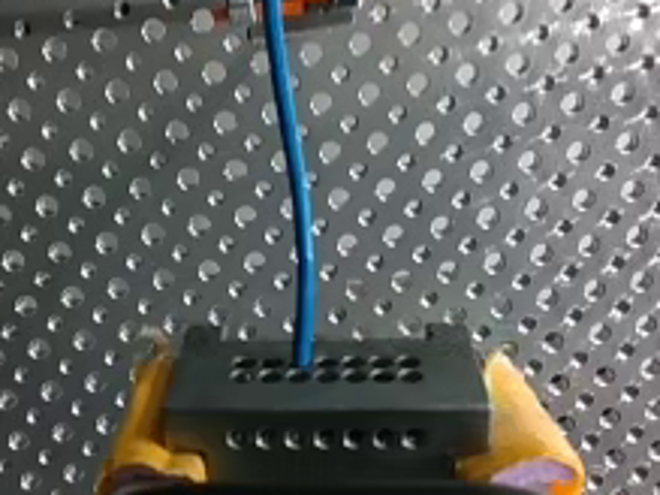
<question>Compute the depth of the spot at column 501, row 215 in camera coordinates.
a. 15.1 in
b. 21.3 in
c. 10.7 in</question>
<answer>a.</answer>
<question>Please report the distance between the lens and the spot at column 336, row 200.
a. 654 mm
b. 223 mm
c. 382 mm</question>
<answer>c.</answer>
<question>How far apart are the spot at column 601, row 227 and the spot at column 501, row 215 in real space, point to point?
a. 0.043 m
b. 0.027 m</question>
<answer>a.</answer>
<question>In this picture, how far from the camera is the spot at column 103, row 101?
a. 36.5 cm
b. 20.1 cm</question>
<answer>a.</answer>
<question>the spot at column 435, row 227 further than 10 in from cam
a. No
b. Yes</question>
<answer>b.</answer>
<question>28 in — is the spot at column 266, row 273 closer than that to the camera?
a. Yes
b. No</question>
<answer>a.</answer>
